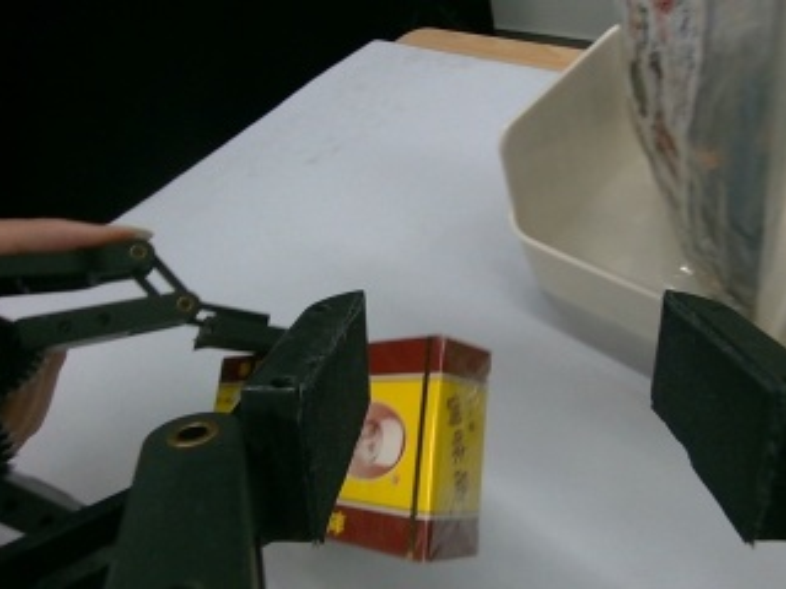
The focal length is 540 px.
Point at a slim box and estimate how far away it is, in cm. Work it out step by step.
Location: (406, 514)
Edges: (402, 554), (417, 339)
Apparent size = √((417 - 402)² + (554 - 339)²) = 216 px
Real size ≈ 5.7 cm
Depth = focal length × real size / apparent size = 540 × 5.7 / 216 = 14.2 cm
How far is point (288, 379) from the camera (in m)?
0.074
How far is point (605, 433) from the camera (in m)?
0.238
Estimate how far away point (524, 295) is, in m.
0.300
